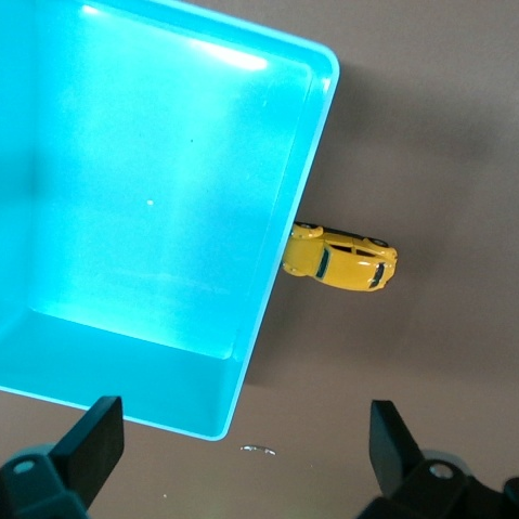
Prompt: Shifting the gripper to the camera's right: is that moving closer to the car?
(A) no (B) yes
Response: (B) yes

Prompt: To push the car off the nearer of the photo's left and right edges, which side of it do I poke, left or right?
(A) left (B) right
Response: (A) left

